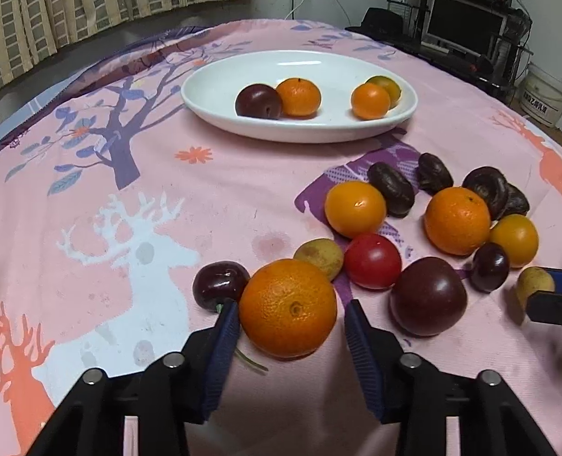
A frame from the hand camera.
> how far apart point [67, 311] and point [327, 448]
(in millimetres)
Around 165mm
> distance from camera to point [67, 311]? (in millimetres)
Around 132mm
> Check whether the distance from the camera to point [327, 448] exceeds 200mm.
No
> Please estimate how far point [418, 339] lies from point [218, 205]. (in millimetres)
Around 147mm
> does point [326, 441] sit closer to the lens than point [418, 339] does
Yes
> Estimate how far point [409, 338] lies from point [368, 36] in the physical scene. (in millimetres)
Around 1333mm
